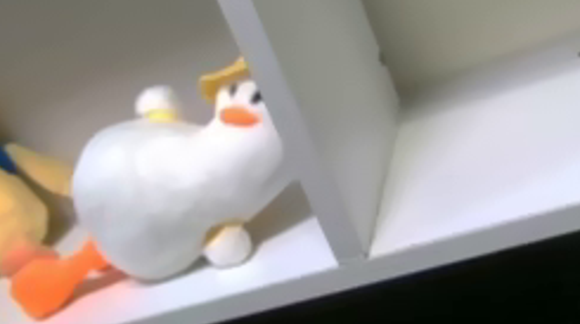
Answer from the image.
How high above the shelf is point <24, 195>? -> 4 cm
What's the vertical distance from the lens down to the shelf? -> 15 cm
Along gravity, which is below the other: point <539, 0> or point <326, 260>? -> point <326, 260>
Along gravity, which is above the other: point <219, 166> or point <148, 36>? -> point <148, 36>
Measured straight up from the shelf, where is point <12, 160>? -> 6 cm
